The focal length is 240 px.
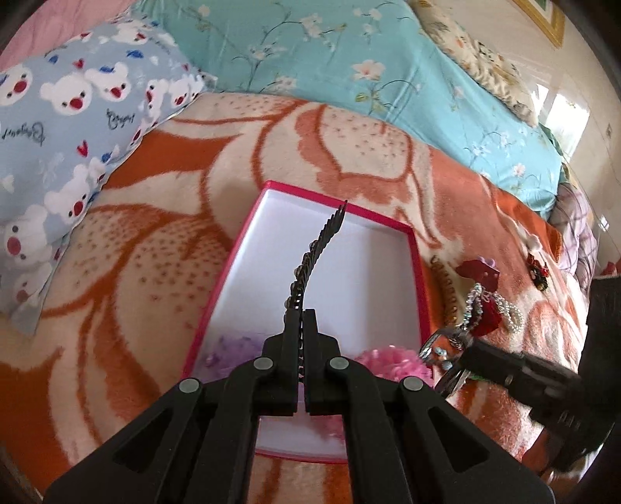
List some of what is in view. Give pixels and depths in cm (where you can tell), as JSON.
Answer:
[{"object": "black toothed hair comb", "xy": [318, 248]}, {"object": "pink-rimmed box", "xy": [418, 271], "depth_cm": 26.8}, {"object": "pink pom-pom", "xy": [391, 363]}, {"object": "bracelet", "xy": [445, 355]}]

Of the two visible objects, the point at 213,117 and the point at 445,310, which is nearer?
the point at 445,310

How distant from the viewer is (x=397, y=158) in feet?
1.427

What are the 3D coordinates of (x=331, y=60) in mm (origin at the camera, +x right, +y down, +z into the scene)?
(64, -384, 356)

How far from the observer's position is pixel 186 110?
14.88 inches

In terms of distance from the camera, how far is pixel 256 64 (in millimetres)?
368

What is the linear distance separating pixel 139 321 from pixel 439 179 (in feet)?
1.901

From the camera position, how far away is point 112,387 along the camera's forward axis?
0.422 feet

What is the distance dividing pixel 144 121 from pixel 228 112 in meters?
0.166

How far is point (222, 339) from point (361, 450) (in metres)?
0.159

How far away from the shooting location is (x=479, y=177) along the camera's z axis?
0.480m

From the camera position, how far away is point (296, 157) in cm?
36.8

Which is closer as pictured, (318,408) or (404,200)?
(318,408)

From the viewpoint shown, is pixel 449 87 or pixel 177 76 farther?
pixel 449 87

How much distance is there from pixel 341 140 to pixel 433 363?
401 millimetres

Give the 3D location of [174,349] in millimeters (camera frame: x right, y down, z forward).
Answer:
(-104, 80, 171)

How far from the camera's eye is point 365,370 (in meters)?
0.072

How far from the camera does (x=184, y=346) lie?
177 millimetres
